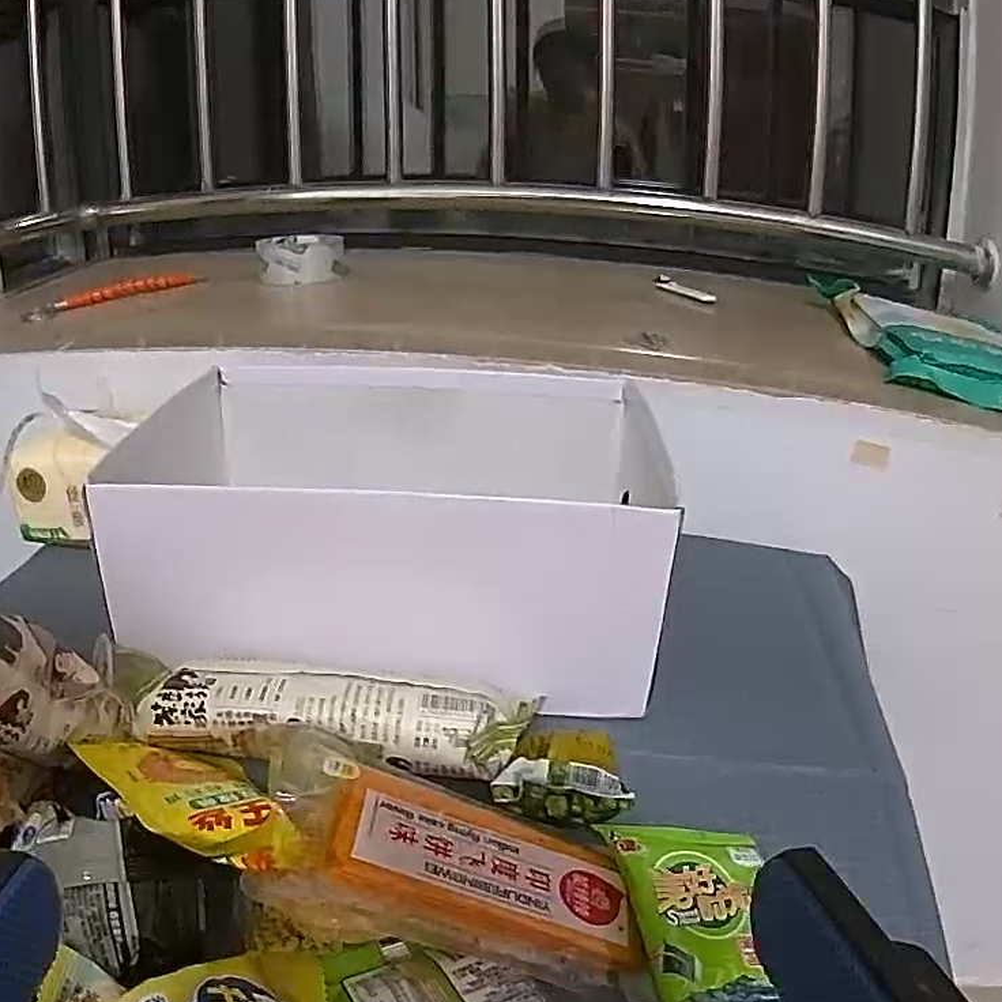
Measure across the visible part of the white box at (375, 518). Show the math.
Physical span ≈ 27.9 cm
Opposite edges: (90, 481), (673, 557)
Span in the image = √((673 − 90)² + (557 − 481)²) = 588 px
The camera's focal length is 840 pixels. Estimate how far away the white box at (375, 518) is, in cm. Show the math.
Depth = focal length × physical span ÷ span in the image = 840 × 27.9 ÷ 588 = 39.9 cm
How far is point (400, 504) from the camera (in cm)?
37.1
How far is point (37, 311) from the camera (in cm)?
80.4
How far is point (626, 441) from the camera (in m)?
0.525
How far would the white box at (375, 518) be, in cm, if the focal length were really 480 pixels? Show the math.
Depth = focal length × physical span ÷ span in the image = 480 × 27.9 ÷ 588 = 22.8 cm
